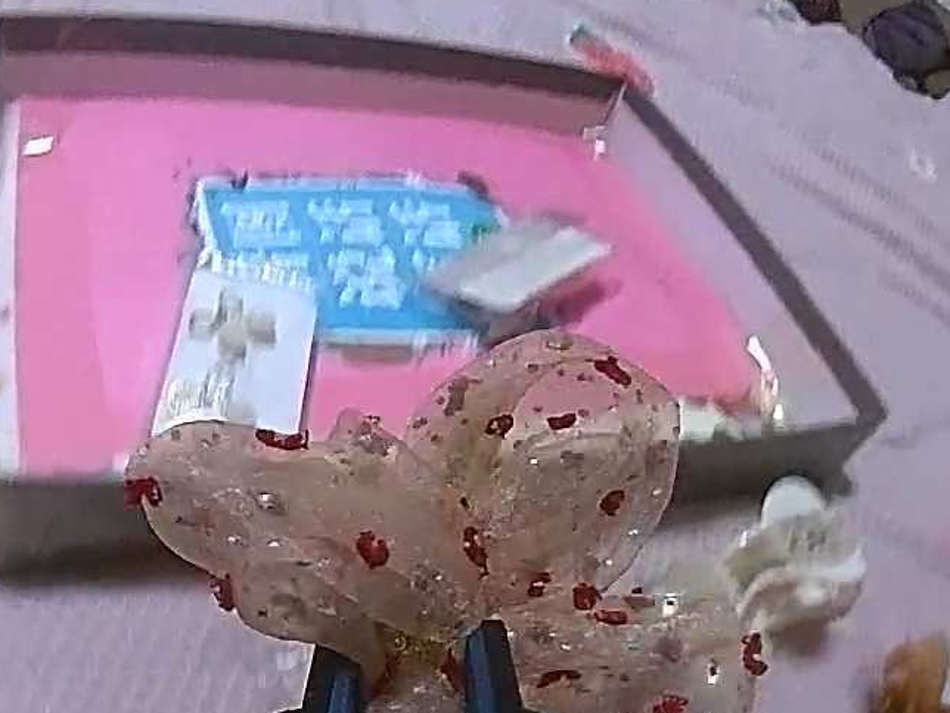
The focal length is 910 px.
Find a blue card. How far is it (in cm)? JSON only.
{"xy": [348, 247], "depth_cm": 31.8}
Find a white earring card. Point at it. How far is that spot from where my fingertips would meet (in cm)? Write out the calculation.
Where the fingertips would meet: pixel (403, 674), depth: about 13.1 cm
White earring card: pixel (239, 356), depth: about 25.4 cm
Forward = object depth - fingertip depth = 25.4 - 13.1 = 12.3 cm
Right of the fingertips: about -4.7 cm
Down from the fingertips: about -5.8 cm
Distance = sqrt(forward^2 + right^2 + down^2) = sqrt(12.3^2 + (-4.7)^2 + (-5.8)^2) = 14.4 cm
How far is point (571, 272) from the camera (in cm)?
31.5
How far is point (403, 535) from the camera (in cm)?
13.1
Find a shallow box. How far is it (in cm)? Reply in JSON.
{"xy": [56, 517], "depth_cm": 19.4}
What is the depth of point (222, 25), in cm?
34.1
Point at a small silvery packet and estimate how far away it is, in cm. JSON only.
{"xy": [517, 262], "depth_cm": 31.5}
